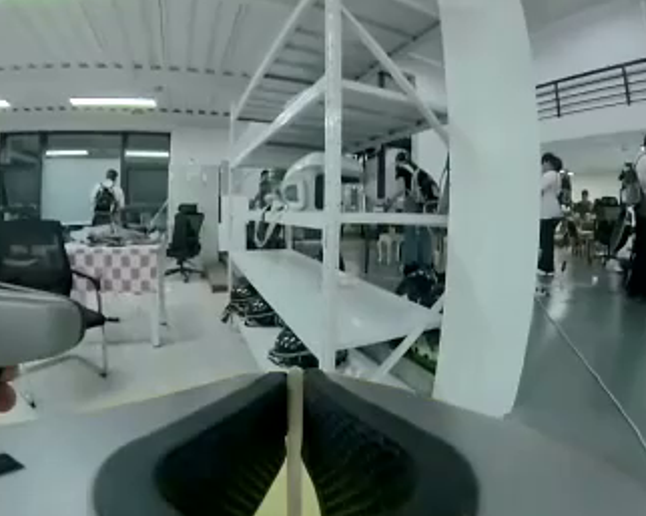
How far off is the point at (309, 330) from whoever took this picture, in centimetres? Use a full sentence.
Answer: The z-distance from the camera to the point at (309, 330) is 109.2 cm.
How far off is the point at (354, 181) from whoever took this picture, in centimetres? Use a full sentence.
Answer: The z-distance from the camera to the point at (354, 181) is 122.7 cm.
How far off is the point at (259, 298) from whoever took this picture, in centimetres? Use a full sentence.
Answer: The z-distance from the camera to the point at (259, 298) is 222.6 cm.
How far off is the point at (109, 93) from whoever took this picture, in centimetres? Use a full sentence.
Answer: The z-distance from the camera to the point at (109, 93) is 316.3 cm.
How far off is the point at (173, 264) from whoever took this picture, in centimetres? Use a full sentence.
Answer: The z-distance from the camera to the point at (173, 264) is 441.0 cm.
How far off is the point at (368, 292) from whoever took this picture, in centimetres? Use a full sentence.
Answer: The z-distance from the camera to the point at (368, 292) is 154.7 cm.
